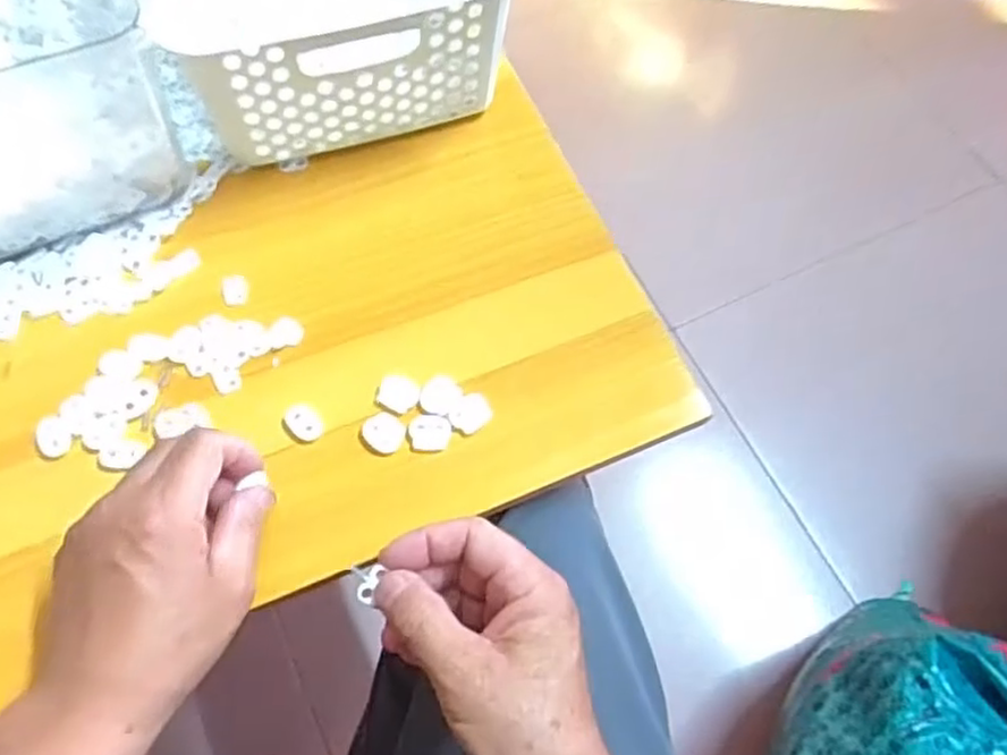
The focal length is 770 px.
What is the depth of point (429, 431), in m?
0.420
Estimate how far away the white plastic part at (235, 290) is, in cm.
45.4
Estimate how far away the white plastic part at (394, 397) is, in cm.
42.8
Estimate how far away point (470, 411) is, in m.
0.422
